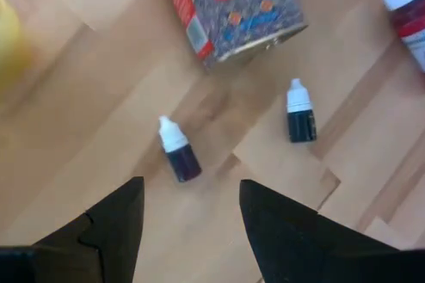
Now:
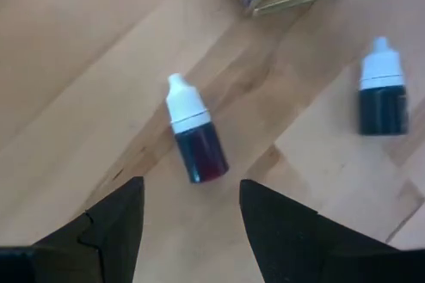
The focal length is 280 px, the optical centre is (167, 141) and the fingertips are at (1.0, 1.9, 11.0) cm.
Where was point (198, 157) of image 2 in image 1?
[181, 166]
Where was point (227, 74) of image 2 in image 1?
[198, 111]
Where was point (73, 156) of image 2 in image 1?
[103, 172]
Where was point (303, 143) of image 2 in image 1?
[252, 150]
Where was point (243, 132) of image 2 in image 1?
[211, 147]
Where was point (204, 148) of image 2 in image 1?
[184, 160]
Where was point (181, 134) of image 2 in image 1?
[170, 153]
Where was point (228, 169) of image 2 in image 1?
[201, 172]
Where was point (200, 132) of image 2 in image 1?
[181, 151]
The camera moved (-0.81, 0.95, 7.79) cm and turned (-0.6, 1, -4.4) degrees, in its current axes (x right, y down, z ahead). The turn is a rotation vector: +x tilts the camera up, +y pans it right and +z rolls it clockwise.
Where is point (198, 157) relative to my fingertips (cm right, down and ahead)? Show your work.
Same point in image 1: (181, 166)
Lens distortion: small
With the camera's turn undone = (181, 166) rotated by (0.6, -1, 4.4) degrees = (174, 164)
Parallax in x = 174 − 198 = -24 px
Pixels from centre = 174 − 167 = 7 px
Depth = (focal length × move right − pixels from centre × move ahead) ÷ parallax = (280 × (-0.81) − 7 × 7.79) ÷ (-24) = (-226.8 − 54.53) ÷ (-24) = -281.33 ÷ (-24) = 11.7 cm
Right of the camera = (x − centre x) × depth ÷ focal length = (198 − 167) × 11.7 ÷ 280 = 1.3 cm
Down from the camera = (y − centre y) × depth ÷ focal length = (157 − 141) × 11.7 ÷ 280 = 0.7 cm
From the fingertips = (right, down, depth) − fingertips = (1.3, 0.7, 11.7) − (1.0, 1.9, 11.0) = (0.3, -1.2, 0.7) cm
Between the fingers? maybe
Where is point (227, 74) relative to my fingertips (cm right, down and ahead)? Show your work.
Same point in image 1: (198, 111)
Lens distortion: small
With the camera's turn undone = (198, 111) rotated by (0.6, -1, 4.4) degrees = (195, 110)
Parallax in y = 110 − 74 = 36 px
Pixels from centre = 110 − 141 = -31 px
Depth = (focal length × move down − pixels from centre × move ahead) ÷ parallax = (280 × 0.95 − (-31) × 7.79) ÷ 36 = (266 − (-241.49)) ÷ 36 = 507.49 ÷ 36 = 14.1 cm
Right of the camera = (x − centre x) × depth ÷ focal length = (227 − 167) × 14.1 ÷ 280 = 3.0 cm
Down from the camera = (y − centre y) × depth ÷ focal length = (74 − 141) × 14.1 ÷ 280 = -3.4 cm
From the fingertips = (right, down, depth) − fingertips = (3.0, -3.4, 14.1) − (1.0, 1.9, 11.0) = (2.0, -5.3, 3.1) cm
Between the fingers? no
